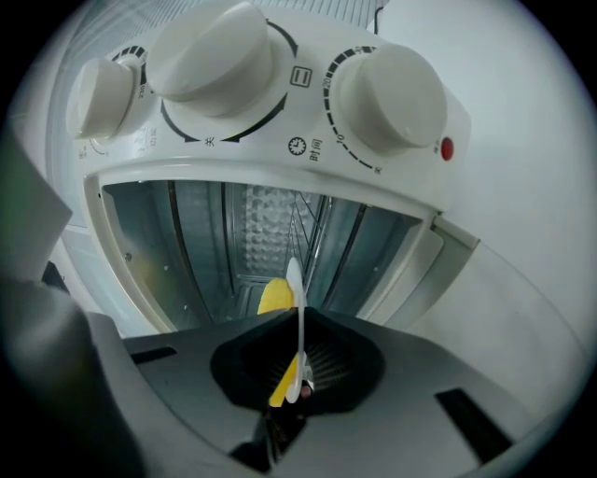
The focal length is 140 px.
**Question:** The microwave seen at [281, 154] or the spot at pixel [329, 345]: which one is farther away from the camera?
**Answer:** The spot at pixel [329, 345]

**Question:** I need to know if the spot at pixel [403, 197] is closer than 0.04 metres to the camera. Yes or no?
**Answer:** No

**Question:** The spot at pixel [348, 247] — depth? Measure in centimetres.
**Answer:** ~15.6 centimetres

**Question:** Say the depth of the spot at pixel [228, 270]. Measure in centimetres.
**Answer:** ~32.6 centimetres

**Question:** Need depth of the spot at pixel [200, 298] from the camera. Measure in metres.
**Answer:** ~0.172 metres

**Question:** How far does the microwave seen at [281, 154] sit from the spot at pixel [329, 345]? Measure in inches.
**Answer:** ~4.0 inches

